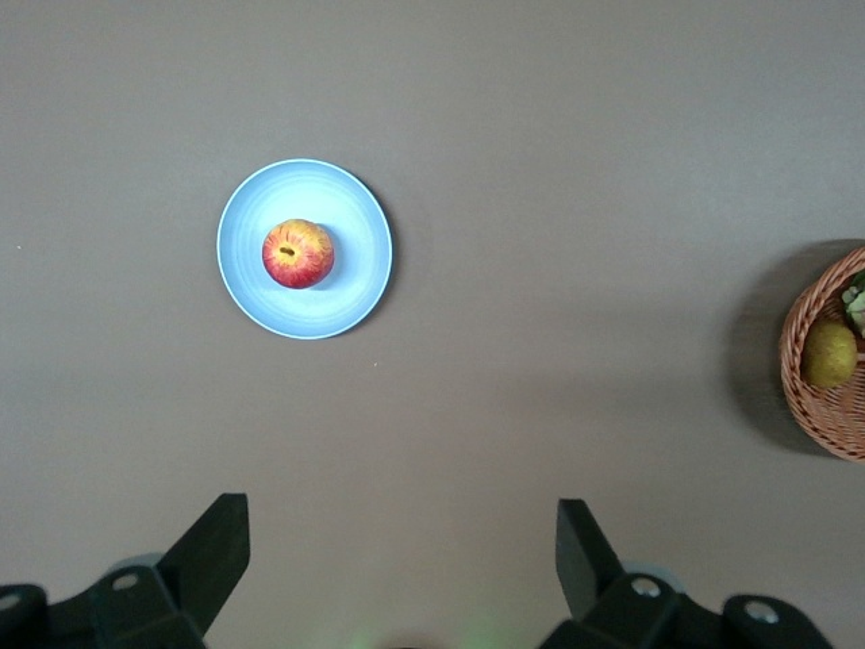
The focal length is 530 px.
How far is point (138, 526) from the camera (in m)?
0.68
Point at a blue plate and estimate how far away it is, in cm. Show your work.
Position in the image: (314, 189)
Opposite edges: (304, 160), (304, 338)
Apparent size = 338 − 160 = 178 px
Physical size ≈ 19.8 cm
Depth = focal length × physical size ÷ apparent size = 530 × 19.8 ÷ 178 = 59.0 cm
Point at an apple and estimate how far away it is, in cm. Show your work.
Position in the image: (299, 246)
Opposite edges: (262, 254), (333, 254)
Apparent size = 333 − 262 = 71 px
Physical size ≈ 7.2 cm
Depth = focal length × physical size ÷ apparent size = 530 × 7.2 ÷ 71 = 53.7 cm
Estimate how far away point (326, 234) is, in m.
0.56
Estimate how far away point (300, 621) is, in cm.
68.4
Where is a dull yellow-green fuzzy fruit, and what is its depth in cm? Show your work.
Position in the image: (830, 344)
Opposite edges: (829, 321), (829, 387)
Apparent size = 387 − 321 = 66 px
Physical size ≈ 6.7 cm
Depth = focal length × physical size ÷ apparent size = 530 × 6.7 ÷ 66 = 53.8 cm
